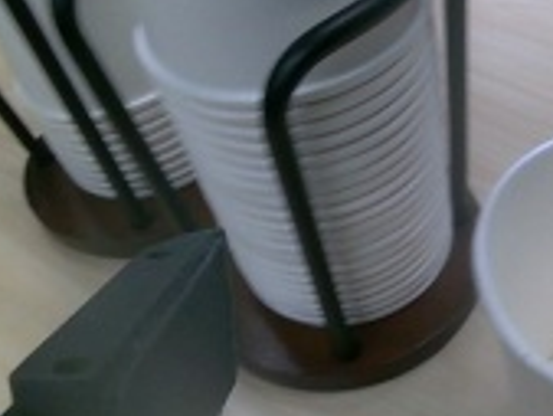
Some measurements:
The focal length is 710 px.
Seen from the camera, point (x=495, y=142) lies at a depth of 11.2 in.
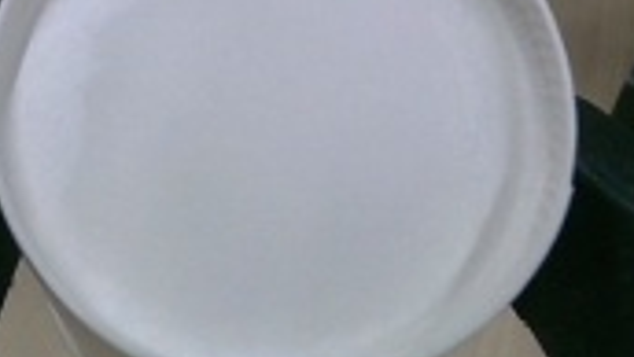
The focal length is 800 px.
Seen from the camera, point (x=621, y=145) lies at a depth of 3.4 in.
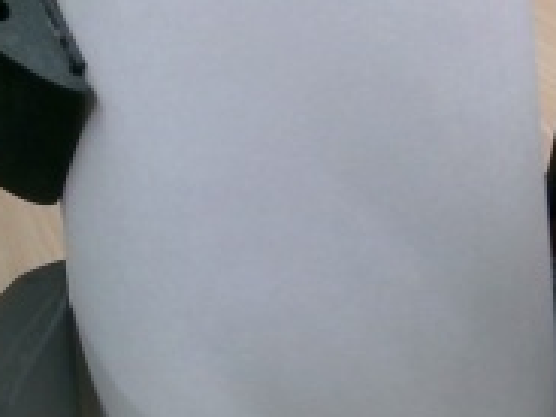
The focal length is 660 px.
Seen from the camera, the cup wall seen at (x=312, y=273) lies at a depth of 2.1 in.
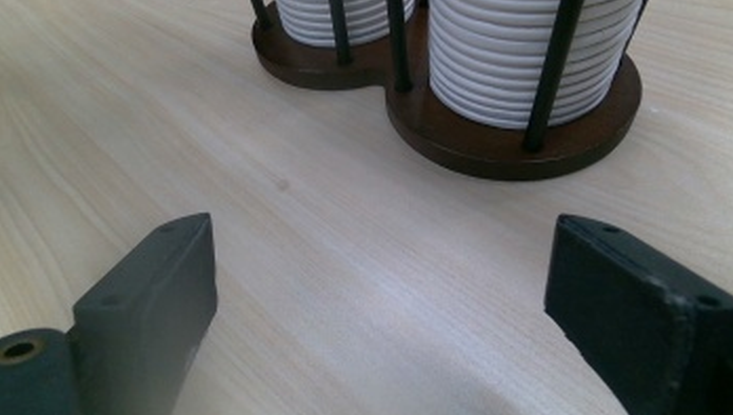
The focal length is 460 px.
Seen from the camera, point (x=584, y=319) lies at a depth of 3.4 in.
